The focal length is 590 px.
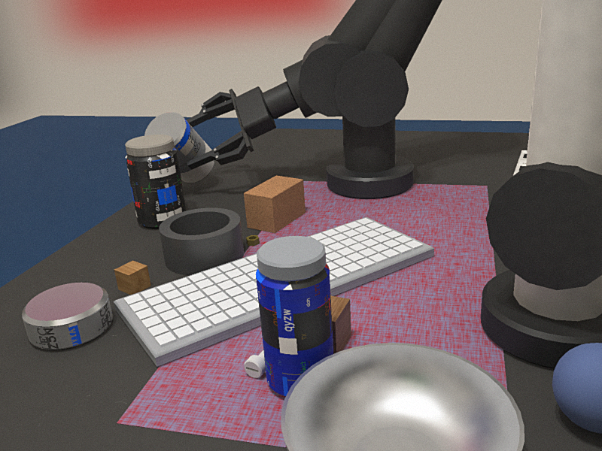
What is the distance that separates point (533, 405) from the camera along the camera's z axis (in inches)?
18.67

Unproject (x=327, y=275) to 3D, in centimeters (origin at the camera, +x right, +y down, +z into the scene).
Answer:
(2.1, 4.0, 46.7)

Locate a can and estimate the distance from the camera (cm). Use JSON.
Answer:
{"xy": [67, 316], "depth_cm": 58.1}

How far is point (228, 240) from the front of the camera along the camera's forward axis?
28.28 inches

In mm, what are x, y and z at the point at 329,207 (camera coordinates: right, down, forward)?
(43, -27, 894)

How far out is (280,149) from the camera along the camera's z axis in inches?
47.41

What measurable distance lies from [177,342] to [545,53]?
1.343 ft

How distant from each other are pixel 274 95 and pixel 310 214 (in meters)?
0.20

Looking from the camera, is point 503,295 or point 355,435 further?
point 503,295

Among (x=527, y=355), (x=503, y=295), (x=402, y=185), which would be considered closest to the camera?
(x=527, y=355)

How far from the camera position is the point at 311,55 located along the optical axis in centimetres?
85.6

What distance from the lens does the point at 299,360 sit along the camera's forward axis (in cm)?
47.6

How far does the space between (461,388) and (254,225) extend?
440 millimetres

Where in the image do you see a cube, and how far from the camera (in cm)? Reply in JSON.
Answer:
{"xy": [132, 277], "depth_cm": 67.6}

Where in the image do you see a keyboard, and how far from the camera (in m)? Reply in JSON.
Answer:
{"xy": [232, 290], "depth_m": 0.643}

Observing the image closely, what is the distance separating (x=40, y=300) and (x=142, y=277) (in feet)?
0.38

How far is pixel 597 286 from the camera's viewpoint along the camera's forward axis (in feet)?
1.66

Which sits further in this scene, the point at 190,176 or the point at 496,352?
the point at 190,176

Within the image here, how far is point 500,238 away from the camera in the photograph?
0.51 m

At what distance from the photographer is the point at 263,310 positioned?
0.47 metres
